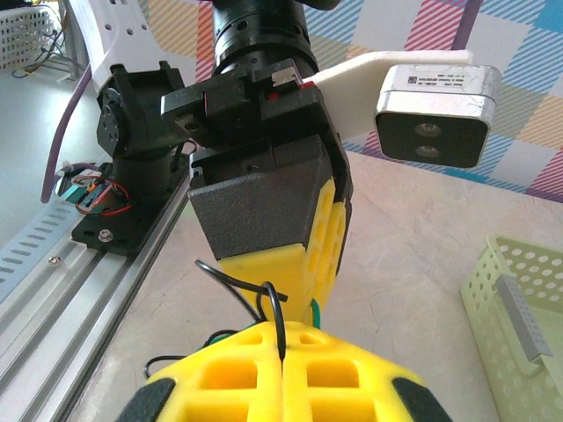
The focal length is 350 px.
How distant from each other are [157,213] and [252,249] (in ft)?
0.961

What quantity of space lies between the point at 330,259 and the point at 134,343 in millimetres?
205

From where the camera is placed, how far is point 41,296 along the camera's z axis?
0.294 metres

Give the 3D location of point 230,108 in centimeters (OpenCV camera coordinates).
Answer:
(-1.8, -3.9, 13.1)

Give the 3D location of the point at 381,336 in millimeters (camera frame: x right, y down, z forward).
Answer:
(101, 121, 334)

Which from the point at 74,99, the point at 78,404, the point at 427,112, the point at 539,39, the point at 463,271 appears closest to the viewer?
the point at 427,112

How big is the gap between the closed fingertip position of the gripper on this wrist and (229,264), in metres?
0.044

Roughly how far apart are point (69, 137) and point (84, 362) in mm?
348

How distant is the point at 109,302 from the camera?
11.86 inches

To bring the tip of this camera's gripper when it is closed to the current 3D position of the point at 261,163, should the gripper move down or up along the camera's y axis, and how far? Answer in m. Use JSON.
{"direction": "up", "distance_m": 0.055}

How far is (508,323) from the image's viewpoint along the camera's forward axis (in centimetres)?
30.1

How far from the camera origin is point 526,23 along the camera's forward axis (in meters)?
0.528

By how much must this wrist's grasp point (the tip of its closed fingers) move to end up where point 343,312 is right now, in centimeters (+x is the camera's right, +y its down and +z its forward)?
(6.5, 6.6, 25.5)

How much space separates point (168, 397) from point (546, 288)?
464 millimetres

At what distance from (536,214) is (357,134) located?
0.583 metres

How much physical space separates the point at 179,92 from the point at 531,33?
63.2cm

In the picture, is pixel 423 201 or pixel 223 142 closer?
pixel 223 142

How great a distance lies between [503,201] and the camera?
597 mm

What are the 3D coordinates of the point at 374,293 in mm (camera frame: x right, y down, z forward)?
(106, 88, 376)

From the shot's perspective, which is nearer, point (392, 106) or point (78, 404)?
point (392, 106)

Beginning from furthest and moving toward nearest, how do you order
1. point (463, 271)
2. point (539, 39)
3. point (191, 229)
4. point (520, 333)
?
point (539, 39) > point (463, 271) > point (191, 229) > point (520, 333)

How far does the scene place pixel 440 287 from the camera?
403 mm

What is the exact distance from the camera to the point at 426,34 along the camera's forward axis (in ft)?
1.812

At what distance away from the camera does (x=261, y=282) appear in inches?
5.05

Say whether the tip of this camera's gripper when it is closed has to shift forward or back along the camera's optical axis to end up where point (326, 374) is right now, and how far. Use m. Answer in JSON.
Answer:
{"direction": "back", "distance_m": 0.021}

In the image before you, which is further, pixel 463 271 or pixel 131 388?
pixel 463 271

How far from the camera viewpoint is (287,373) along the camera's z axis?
66 millimetres
